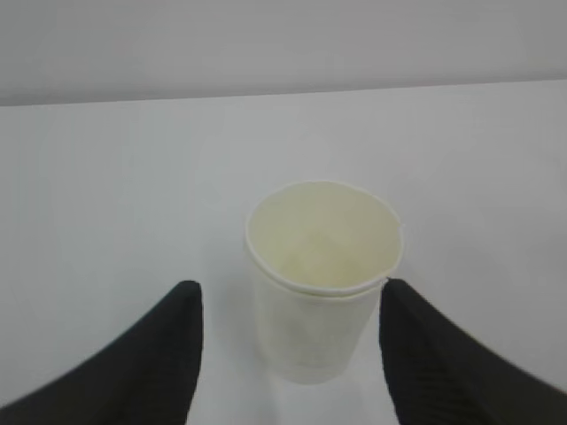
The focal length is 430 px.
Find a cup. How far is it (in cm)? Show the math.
Location: (325, 241)
Opposite edges: (264, 356), (351, 185)
Apparent size = sqrt((351 - 264)**2 + (356 - 185)**2) = 192 px
Actual size ~ 9.7 cm
Distance = focal length * actual size / apparent size = 430 * 9.7 / 192 = 21.7 cm
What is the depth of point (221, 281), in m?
0.263
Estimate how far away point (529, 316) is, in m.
0.257
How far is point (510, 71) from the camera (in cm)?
55.6
